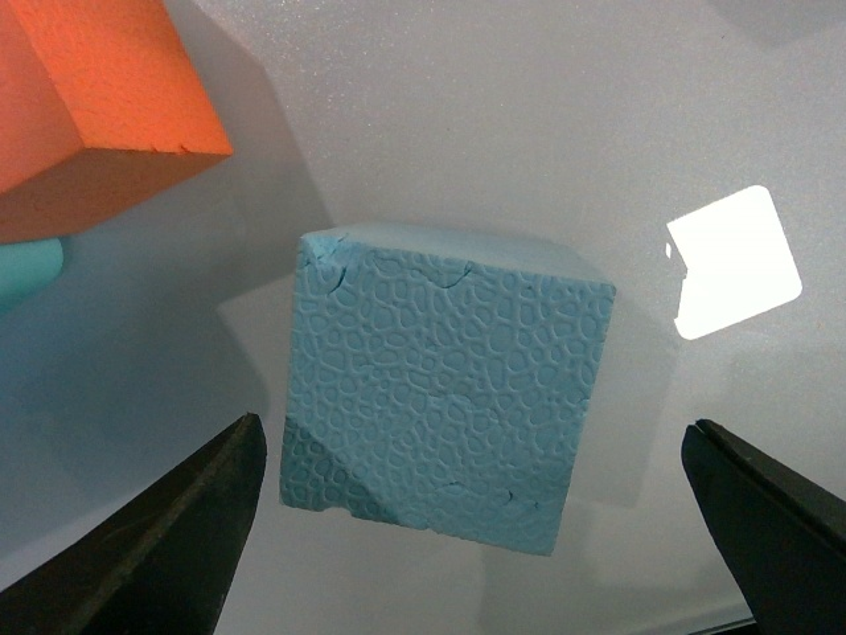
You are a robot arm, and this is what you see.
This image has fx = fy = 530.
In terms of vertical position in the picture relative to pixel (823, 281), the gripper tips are further down.
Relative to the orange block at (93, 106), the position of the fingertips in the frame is lower.
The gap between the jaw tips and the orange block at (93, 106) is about 101 millimeters.
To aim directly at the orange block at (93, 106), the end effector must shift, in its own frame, up.
